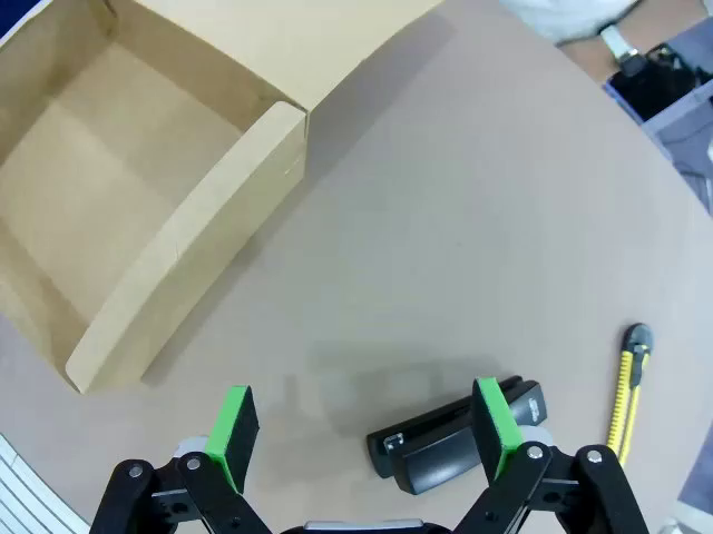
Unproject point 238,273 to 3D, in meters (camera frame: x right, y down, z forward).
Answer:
(-0.077, -0.001, 0.257)

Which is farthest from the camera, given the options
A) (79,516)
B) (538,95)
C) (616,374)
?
(538,95)

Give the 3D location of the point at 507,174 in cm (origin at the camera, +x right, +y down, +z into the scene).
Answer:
(11.9, -8.0, 29.8)

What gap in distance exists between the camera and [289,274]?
26.2 cm

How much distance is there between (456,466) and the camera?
207 mm

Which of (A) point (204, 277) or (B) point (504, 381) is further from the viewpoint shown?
(B) point (504, 381)

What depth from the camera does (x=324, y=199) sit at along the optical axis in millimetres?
273

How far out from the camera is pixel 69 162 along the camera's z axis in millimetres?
247

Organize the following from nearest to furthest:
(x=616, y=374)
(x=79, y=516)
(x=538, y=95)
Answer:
(x=79, y=516), (x=616, y=374), (x=538, y=95)

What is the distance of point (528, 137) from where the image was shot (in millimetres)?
308

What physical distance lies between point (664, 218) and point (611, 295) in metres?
0.123

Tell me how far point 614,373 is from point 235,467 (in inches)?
12.39

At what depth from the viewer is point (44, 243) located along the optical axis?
23.5cm

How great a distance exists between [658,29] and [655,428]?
1.479 ft

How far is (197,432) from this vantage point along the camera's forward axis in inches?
9.28

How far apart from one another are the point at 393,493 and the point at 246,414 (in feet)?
0.561

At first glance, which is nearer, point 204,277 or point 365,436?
point 204,277

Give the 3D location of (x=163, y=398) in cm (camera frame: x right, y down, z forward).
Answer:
(-12.7, 8.1, 23.6)

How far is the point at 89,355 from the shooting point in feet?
0.508

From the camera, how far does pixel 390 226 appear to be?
27.7 cm

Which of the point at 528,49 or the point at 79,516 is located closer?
the point at 79,516

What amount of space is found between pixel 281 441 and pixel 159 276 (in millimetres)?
137

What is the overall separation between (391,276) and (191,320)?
0.137 metres
